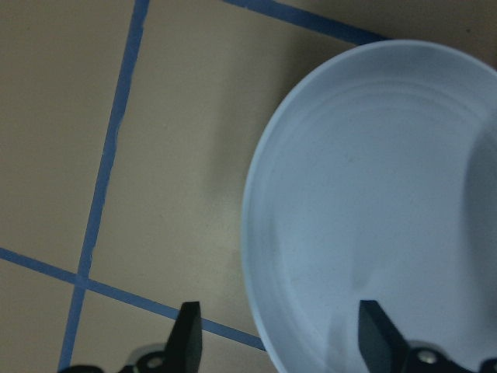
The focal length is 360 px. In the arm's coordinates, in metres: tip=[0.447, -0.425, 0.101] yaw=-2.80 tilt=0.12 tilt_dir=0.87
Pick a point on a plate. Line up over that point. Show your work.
Plate: pixel (370, 198)
Going straight down, the gripper lands at: (280, 294)
Offset right in the image ≈ 0.053 m
Offset up in the image ≈ 0.041 m
Image right, in the arm's axes = (cos(yaw), sin(yaw)) = (cos(-2.80), sin(-2.80)) = (-0.942, -0.335)
Image up, in the arm's axes = (-sin(yaw), cos(yaw)) = (0.335, -0.942)
Move = offset right × image right + offset up × image up = 0.053 × (-0.942, -0.335) + 0.041 × (0.335, -0.942) = (-0.036, -0.056) m
New position = tip + move = (0.447, -0.425) + (-0.036, -0.056) = (0.411, -0.481) m
Distance to move = √((-0.036)² + (-0.056)²) = 0.067 m
Already lined up (within 0.02 m)? 0.067 ≥ 0.02, so no
